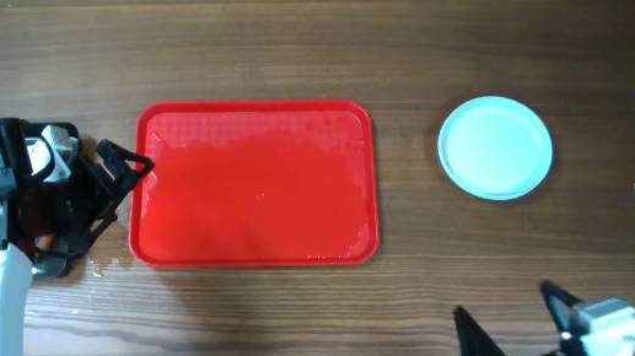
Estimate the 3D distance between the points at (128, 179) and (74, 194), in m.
0.06
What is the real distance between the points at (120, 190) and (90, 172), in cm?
3.9
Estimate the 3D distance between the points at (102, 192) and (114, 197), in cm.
1.5
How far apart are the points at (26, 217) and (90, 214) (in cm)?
13.8
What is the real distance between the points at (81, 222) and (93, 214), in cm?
1.7
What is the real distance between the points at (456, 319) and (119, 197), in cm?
38.6
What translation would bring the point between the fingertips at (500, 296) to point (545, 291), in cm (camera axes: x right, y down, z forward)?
4.8, -0.4, 0.8
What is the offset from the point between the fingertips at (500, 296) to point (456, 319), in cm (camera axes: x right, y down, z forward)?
-4.7, 2.0, -1.3
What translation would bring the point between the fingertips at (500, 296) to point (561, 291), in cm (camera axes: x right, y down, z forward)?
5.3, -0.6, -1.2
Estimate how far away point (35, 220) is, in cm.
52.8
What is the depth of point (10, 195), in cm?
50.0
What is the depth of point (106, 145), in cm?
65.3
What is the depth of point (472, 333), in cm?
49.9
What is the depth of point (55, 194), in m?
0.60
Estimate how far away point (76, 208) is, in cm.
62.3
